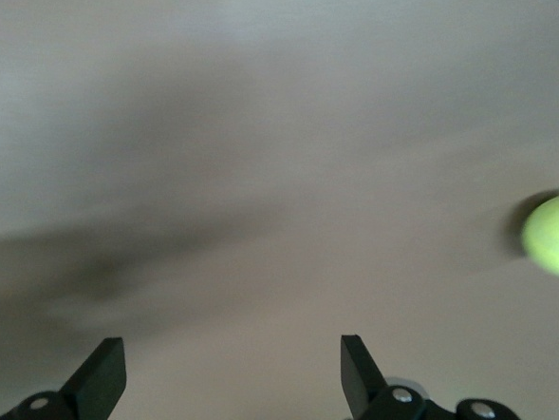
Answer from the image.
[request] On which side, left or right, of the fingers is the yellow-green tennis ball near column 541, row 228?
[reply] Right, as far as I can tell.
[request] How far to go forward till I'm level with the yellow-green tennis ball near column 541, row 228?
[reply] Looks like 13.4 centimeters.
